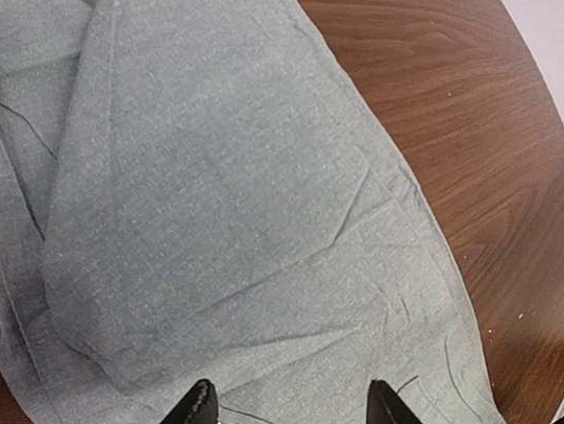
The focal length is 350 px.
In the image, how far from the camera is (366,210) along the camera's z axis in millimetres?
194

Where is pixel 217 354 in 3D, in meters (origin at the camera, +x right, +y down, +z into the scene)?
(-0.029, 0.063, 0.145)

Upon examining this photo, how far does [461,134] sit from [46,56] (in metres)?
0.31

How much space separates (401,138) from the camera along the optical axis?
9.44 inches

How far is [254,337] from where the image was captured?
6.08 inches

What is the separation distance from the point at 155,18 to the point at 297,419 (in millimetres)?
222

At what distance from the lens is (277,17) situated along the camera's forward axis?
200 mm

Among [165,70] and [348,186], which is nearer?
[165,70]

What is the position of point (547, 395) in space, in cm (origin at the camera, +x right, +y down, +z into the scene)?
(30.8, 21.2, 28.6)

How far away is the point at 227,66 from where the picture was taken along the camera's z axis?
0.572 ft

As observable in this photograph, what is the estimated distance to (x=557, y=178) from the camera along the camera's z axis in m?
0.38

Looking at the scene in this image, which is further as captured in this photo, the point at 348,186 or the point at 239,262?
the point at 348,186

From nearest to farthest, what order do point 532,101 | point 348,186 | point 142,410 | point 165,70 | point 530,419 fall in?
point 142,410 < point 165,70 < point 348,186 < point 530,419 < point 532,101

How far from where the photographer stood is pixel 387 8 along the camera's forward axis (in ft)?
0.90

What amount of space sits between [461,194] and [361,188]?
12.1 cm

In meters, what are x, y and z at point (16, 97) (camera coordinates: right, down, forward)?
(-0.127, -0.055, 0.128)

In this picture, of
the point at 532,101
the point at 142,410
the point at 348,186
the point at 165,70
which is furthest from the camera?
the point at 532,101

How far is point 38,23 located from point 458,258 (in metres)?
0.31

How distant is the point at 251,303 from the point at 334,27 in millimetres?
203

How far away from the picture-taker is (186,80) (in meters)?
0.16

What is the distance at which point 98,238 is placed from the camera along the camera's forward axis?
0.434 feet

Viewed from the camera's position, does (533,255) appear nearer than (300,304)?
No

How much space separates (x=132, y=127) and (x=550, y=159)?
497mm
